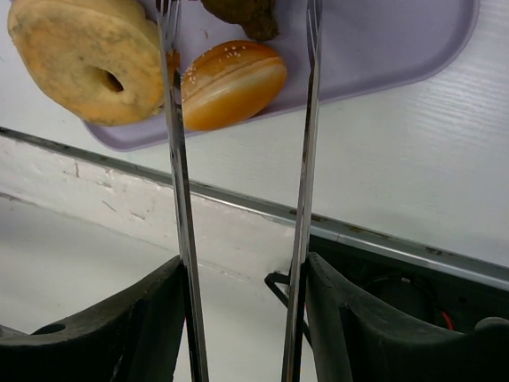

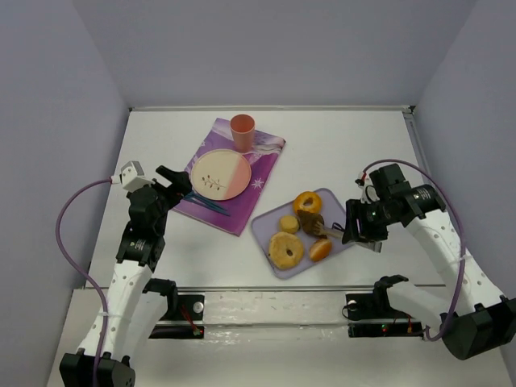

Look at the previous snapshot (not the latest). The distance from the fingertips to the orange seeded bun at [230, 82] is 4.3 in.
